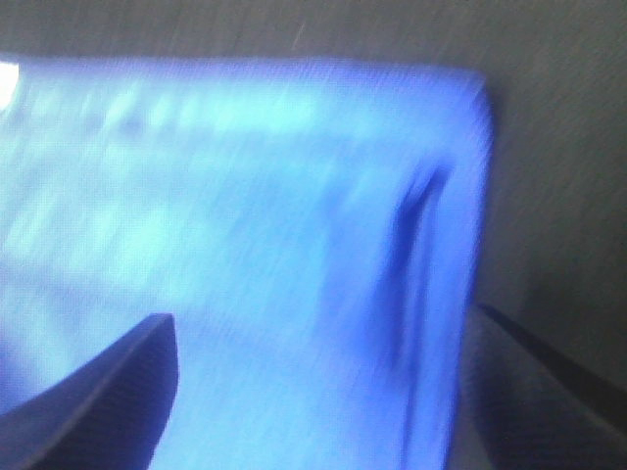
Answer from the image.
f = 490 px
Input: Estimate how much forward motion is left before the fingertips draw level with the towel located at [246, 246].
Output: 6.7 cm.
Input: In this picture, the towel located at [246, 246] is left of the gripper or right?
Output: Left.
